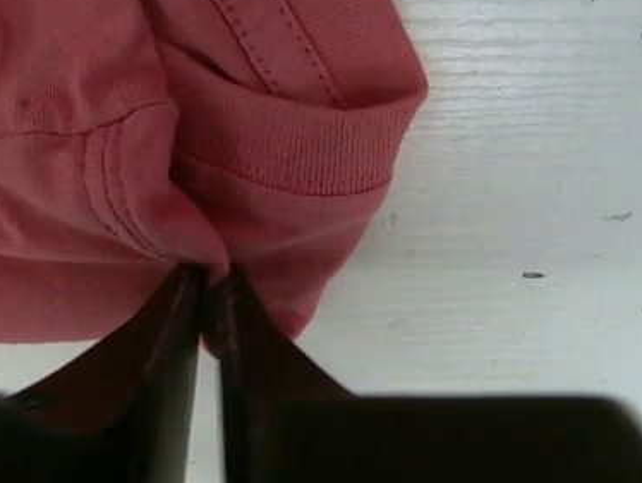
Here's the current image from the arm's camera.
**Question:** Need the farther of pixel <217, 31> and pixel <510, 294> from the camera.
**Answer:** pixel <510, 294>

**Question:** From where this photo was taken, how far away is pixel <16, 272>?
**Answer:** 14.2 cm

**Question:** Give the depth of pixel <591, 42> relative to the camera.
**Answer:** 12.5 cm

**Question:** Where along the depth axis is pixel <400, 329>, counting from the camera?
**Answer:** 16.5 cm

**Question:** Camera distance of pixel <333, 281>?
**Answer:** 15.6 cm

